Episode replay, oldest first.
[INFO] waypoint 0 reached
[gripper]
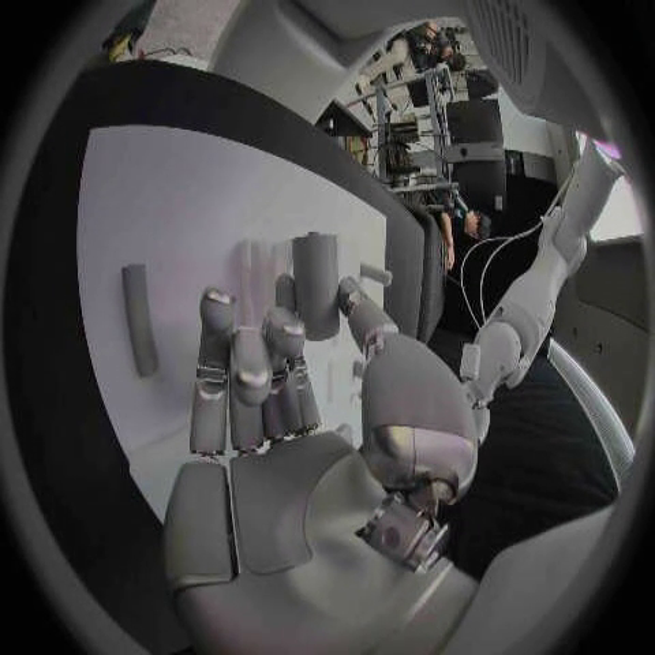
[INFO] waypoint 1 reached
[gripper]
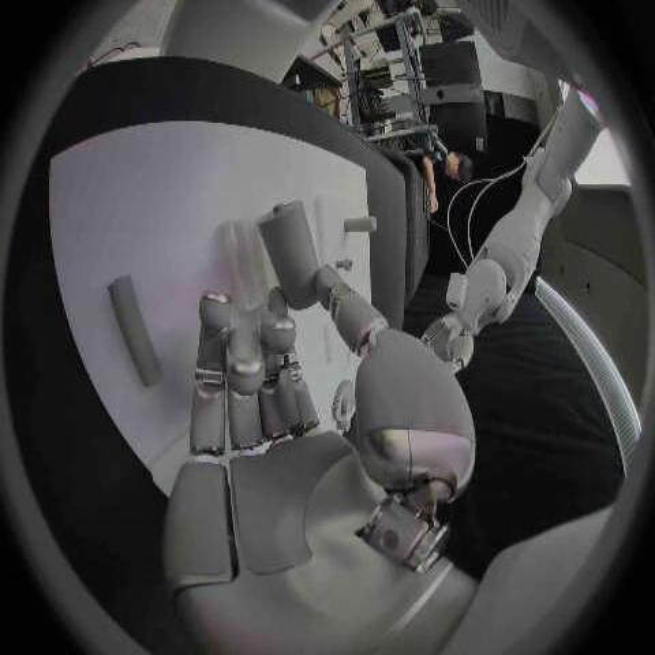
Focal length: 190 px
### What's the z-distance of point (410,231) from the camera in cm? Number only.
85.8

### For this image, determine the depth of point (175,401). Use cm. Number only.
9.9

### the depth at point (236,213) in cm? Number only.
11.8

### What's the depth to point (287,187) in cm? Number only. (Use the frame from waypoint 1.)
15.1

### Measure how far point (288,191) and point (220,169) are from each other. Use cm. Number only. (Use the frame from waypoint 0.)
6.3

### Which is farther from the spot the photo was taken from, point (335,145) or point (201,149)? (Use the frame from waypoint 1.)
point (335,145)

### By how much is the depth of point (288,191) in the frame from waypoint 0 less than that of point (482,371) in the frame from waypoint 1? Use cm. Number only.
85.5

